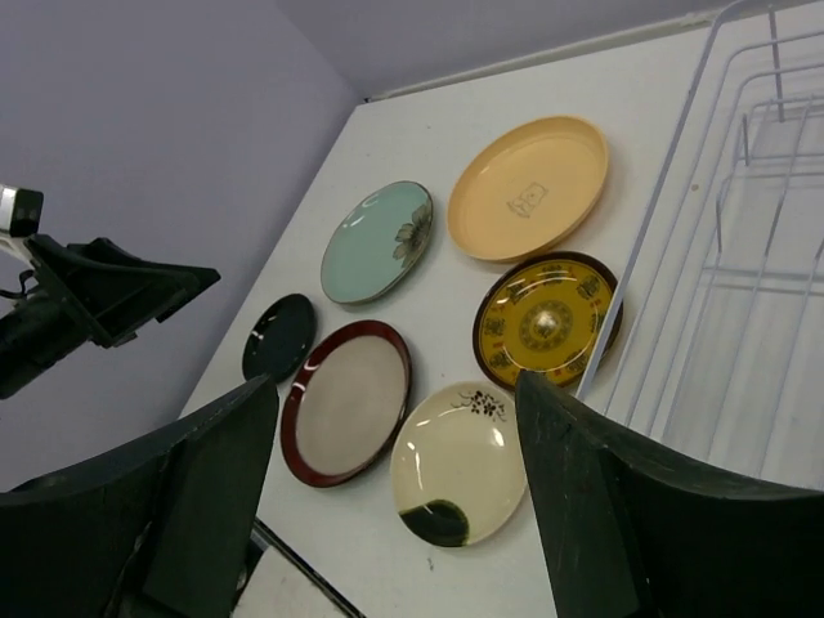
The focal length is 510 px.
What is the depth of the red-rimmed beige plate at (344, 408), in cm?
58.5
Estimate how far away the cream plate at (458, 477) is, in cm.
48.4
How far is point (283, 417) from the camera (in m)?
0.644
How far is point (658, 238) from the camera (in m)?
0.464
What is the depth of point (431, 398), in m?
0.522
